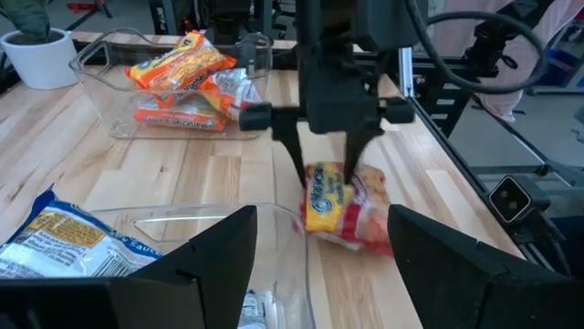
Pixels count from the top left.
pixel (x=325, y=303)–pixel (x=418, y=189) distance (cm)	21.3
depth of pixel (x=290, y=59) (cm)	66.0
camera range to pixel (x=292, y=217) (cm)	35.3
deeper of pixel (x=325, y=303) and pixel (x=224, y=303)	pixel (x=325, y=303)
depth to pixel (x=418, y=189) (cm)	40.6
